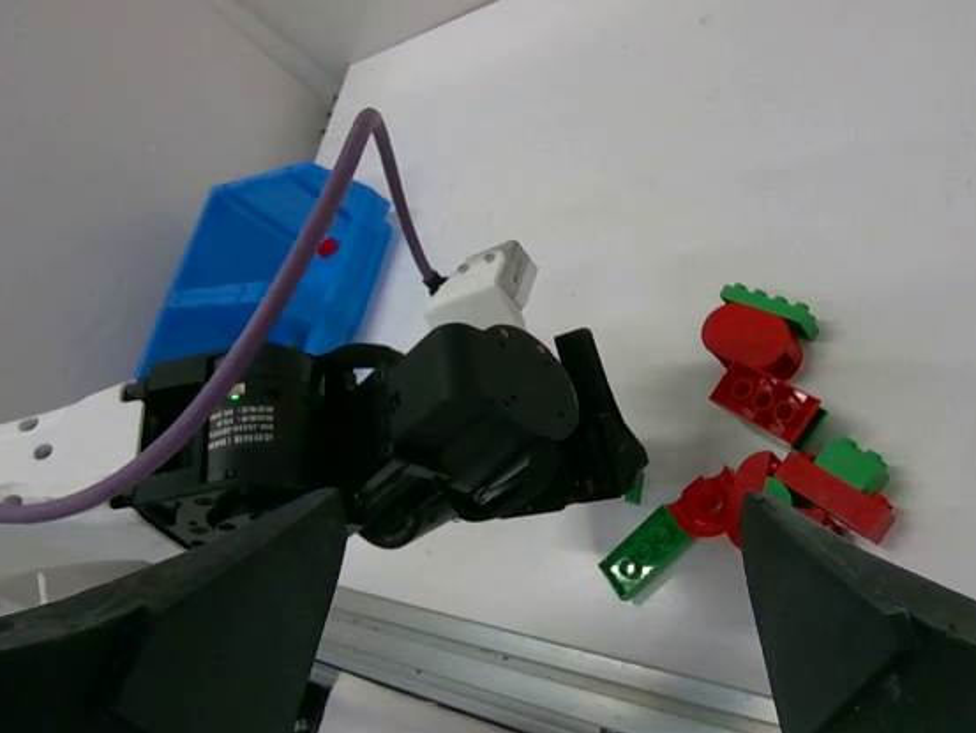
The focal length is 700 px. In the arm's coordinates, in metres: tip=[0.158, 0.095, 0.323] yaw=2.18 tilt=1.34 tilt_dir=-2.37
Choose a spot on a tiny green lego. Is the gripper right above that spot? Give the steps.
Tiny green lego: at (650, 548)
Going straight down, the gripper lands at: (870, 643)
Gap right in the image: about -0.125 m
Gap up in the image: about 0.067 m
Image right, in the arm's axes = (cos(yaw), sin(yaw)) = (cos(2.18), sin(2.18)) = (-0.572, 0.820)
Image up, in the arm's axes = (-sin(yaw), cos(yaw)) = (-0.820, -0.572)
Move = gap right * image right + gap up * image up = -0.125 * (-0.572, 0.820) + 0.067 * (-0.820, -0.572) = (0.017, -0.141) m
Target = tip + move = (0.158, 0.095) + (0.017, -0.141) = (0.175, -0.046) m
Distance to move = sqrt(0.017^2 + (-0.141)^2) = 0.142 m
Lined up (within 0.02 m)? 0.142 >= 0.02, so no
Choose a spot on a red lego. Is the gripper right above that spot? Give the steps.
Red lego: at (788, 414)
Going straight down, the gripper lands at: (870, 643)
Gap right in the image: about -0.018 m
Gap up in the image: about 0.131 m
Image right, in the arm's axes = (cos(yaw), sin(yaw)) = (cos(2.18), sin(2.18)) = (-0.572, 0.820)
Image up, in the arm's axes = (-sin(yaw), cos(yaw)) = (-0.820, -0.572)
Move = gap right * image right + gap up * image up = -0.018 * (-0.572, 0.820) + 0.131 * (-0.820, -0.572) = (-0.097, -0.090) m
Target = tip + move = (0.158, 0.095) + (-0.097, -0.090) = (0.061, 0.005) m
Distance to move = sqrt((-0.097)^2 + (-0.090)^2) = 0.132 m
Lined up (within 0.02 m)? 0.132 >= 0.02, so no
